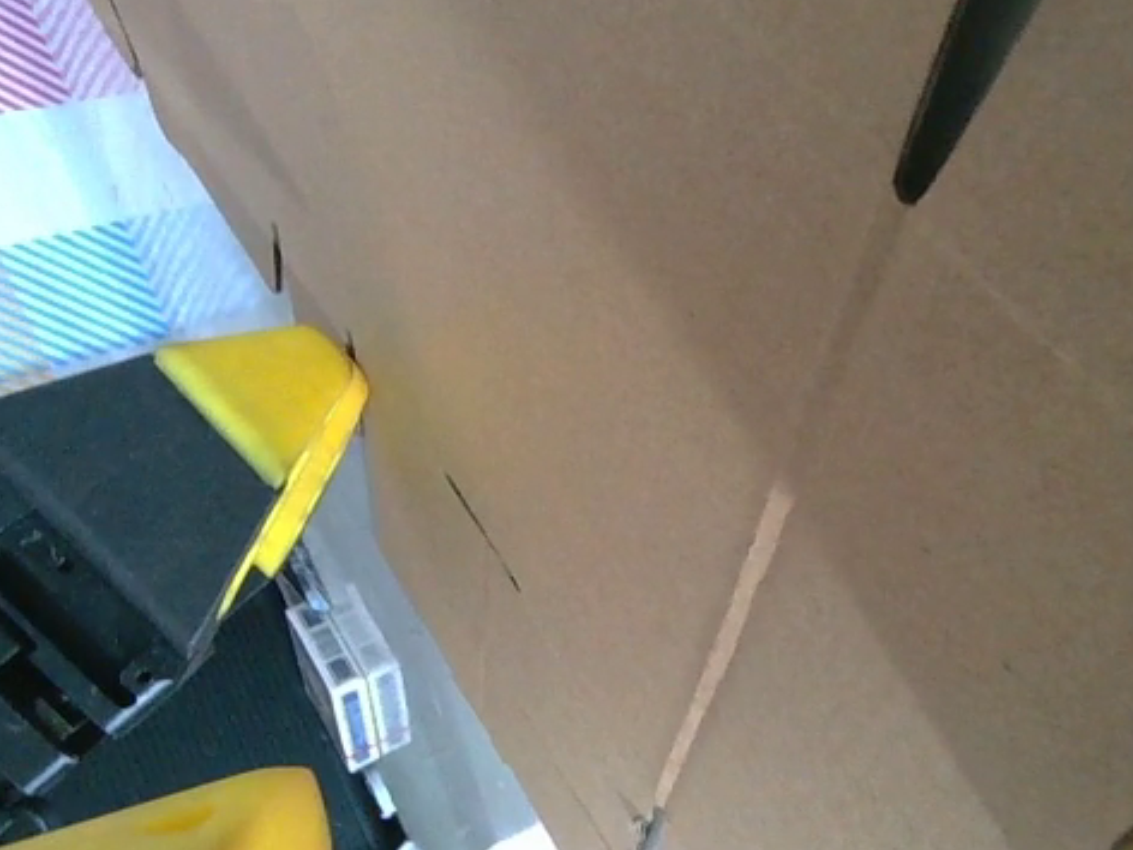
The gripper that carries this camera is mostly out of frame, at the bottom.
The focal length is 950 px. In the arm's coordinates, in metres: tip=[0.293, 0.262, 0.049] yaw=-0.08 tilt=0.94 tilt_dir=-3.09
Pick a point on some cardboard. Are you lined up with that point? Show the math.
Cardboard: at (886, 541)
Spot straight below the gripper: (891, 686)
Offset right in the picture ≈ -0.003 m
Offset up in the picture ≈ 0.019 m
Picture right, in the arm's axes = (cos(yaw), sin(yaw)) = (cos(-0.08), sin(-0.08)) = (0.997, -0.080)
Picture up, in the arm's axes = (-sin(yaw), cos(yaw)) = (0.080, 0.997)
Move = offset right × picture right + offset up × picture up = -0.003 × (0.997, -0.080) + 0.019 × (0.080, 0.997) = (-0.001, 0.019) m
Target = tip + move = (0.293, 0.262) + (-0.001, 0.019) = (0.292, 0.281) m
Distance to move = √((-0.001)² + 0.019²) = 0.019 m
Lined up (within 0.02 m)? 0.019 < 0.02, so yes
